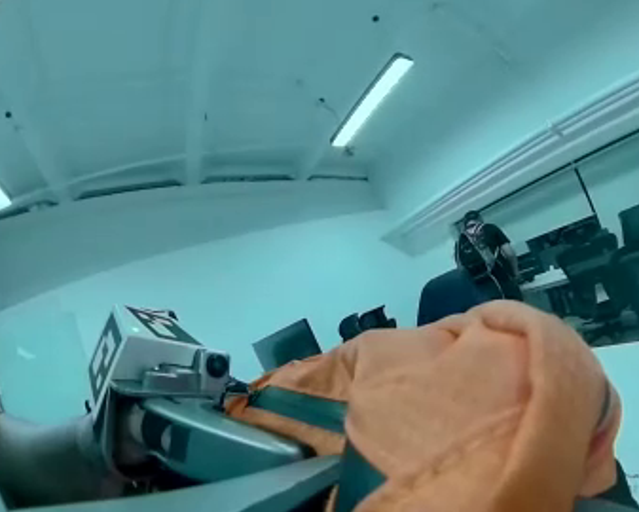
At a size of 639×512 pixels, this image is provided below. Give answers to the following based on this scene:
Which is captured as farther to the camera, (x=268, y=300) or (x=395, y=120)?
(x=395, y=120)

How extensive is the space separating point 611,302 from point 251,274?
3.444 m

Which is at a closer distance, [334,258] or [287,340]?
[287,340]

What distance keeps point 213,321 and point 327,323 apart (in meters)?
1.197

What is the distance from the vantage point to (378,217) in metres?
4.182

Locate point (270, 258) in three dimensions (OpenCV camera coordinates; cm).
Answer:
(-55.7, 2.6, 327.9)

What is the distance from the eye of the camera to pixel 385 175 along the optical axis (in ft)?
13.677

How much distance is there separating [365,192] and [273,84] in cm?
210.7

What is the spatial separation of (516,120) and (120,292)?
4327mm

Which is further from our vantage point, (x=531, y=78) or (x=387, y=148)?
(x=387, y=148)

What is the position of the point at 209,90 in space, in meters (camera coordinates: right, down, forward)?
(-1.016, -1.508, 2.485)

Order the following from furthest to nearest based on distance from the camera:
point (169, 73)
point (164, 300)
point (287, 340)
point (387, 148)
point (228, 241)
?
point (387, 148)
point (228, 241)
point (164, 300)
point (169, 73)
point (287, 340)

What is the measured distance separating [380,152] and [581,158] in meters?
2.594

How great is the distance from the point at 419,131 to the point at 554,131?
1732 mm

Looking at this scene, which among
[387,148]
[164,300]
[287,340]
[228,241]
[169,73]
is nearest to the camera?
[287,340]

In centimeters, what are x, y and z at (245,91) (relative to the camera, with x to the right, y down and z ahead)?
(-74.1, -158.8, 269.1)

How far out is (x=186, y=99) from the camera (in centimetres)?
247.6

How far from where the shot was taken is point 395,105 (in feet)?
10.545

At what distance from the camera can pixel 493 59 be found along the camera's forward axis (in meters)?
2.529

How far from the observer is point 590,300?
5.670ft

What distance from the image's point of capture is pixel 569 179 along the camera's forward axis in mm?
2444

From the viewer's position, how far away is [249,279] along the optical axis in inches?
121.33

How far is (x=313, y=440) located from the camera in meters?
0.112
